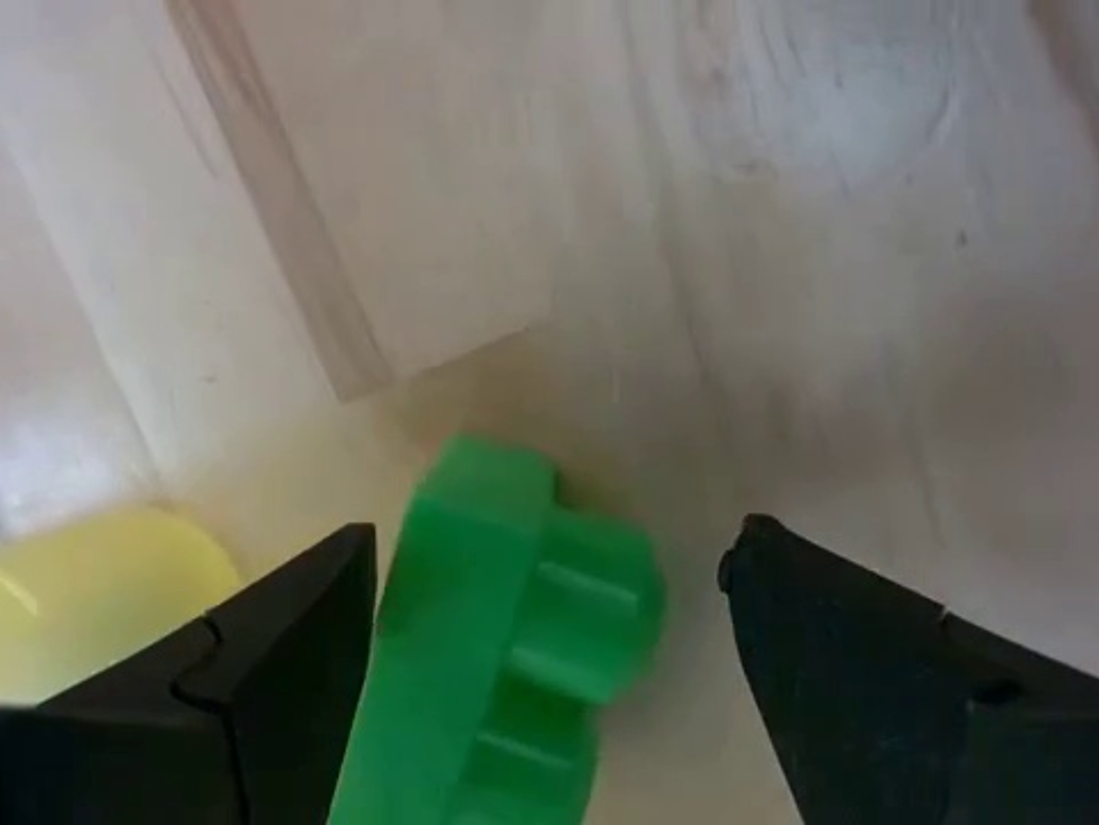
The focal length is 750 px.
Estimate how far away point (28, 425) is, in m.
0.152
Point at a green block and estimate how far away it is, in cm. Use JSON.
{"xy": [518, 619], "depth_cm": 10.0}
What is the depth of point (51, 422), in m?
0.151
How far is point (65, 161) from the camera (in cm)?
13.6
